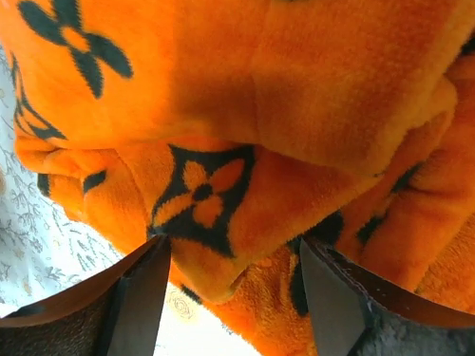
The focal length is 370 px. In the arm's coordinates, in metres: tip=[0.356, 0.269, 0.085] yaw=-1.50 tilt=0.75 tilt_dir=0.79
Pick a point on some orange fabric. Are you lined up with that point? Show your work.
Orange fabric: pixel (409, 160)
Spot straight below the gripper: (233, 236)
Gap right in the image ≈ 0.060 m
Gap up in the image ≈ 0.038 m
Image right, in the arm's axes = (cos(yaw), sin(yaw)) = (cos(-1.50), sin(-1.50)) = (0.071, -0.997)
Image up, in the arm's axes = (-sin(yaw), cos(yaw)) = (0.997, 0.071)
Move = gap right × image right + gap up × image up = 0.060 × (0.071, -0.997) + 0.038 × (0.997, 0.071) = (0.042, -0.057) m
Goal = tip + move = (0.356, 0.269) + (0.042, -0.057) = (0.398, 0.212) m
Length of the move = √(0.042² + (-0.057)²) = 0.071 m
Lined up (within 0.02 m)? 0.071 ≥ 0.02, so no
